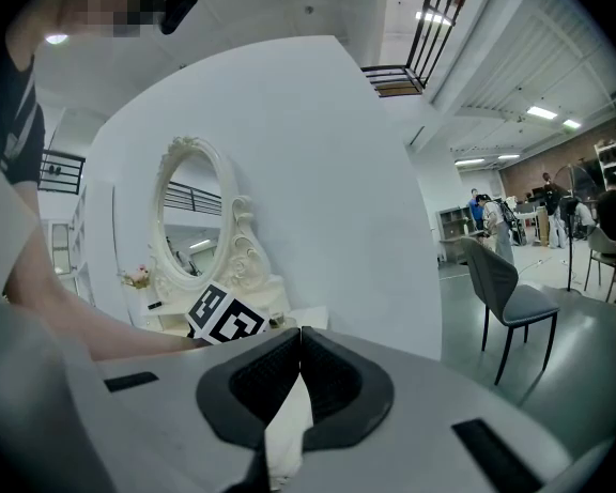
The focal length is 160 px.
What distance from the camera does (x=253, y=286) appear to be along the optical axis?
0.507 meters

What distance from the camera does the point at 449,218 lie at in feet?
9.421

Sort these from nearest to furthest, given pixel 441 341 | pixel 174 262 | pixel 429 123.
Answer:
pixel 441 341, pixel 174 262, pixel 429 123

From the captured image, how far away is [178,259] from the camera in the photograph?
64.7 centimetres

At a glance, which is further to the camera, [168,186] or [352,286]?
[168,186]

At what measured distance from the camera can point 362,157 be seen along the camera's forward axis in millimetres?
493

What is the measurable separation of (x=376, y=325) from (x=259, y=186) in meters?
0.641

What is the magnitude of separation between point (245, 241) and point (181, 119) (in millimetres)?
887

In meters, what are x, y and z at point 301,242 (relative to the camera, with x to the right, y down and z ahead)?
(-0.023, -0.014, 0.536)

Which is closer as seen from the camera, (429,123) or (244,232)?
(244,232)

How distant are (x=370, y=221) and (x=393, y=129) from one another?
354 millimetres

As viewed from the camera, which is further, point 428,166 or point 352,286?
point 428,166

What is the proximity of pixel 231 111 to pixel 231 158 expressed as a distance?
0.264 meters

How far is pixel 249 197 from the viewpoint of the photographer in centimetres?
56.1

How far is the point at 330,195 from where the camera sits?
51.5 cm

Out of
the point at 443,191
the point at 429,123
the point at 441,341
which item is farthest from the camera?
the point at 443,191

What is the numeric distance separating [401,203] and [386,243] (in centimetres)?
13.9

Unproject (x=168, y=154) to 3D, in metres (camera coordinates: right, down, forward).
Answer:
(-0.652, -0.437, 0.550)

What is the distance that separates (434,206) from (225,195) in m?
4.015

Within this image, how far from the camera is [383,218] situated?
0.489 meters

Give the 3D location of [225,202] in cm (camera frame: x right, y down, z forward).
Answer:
(-28.5, -15.2, 50.8)

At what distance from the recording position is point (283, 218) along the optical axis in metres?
0.543

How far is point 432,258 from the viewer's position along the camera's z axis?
46.2 centimetres
